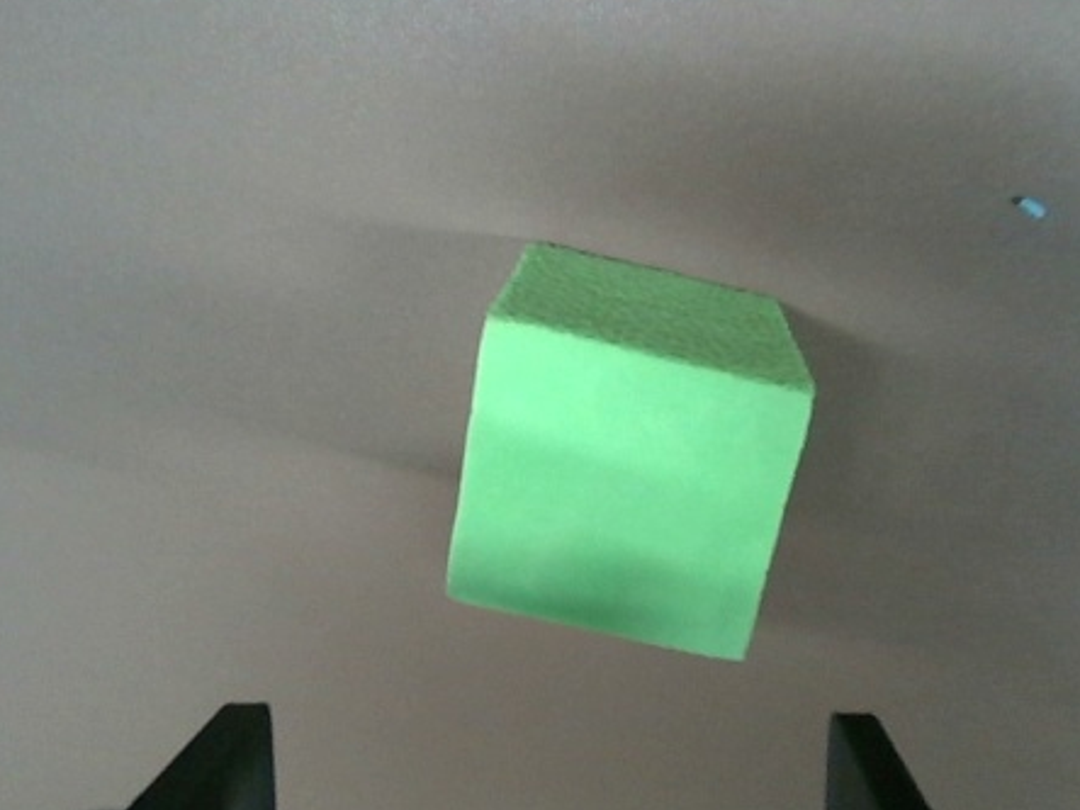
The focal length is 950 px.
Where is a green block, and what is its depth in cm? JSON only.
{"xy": [628, 460], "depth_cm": 17.3}
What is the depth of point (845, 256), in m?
0.214
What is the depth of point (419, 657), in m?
0.268
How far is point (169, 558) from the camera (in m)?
0.261
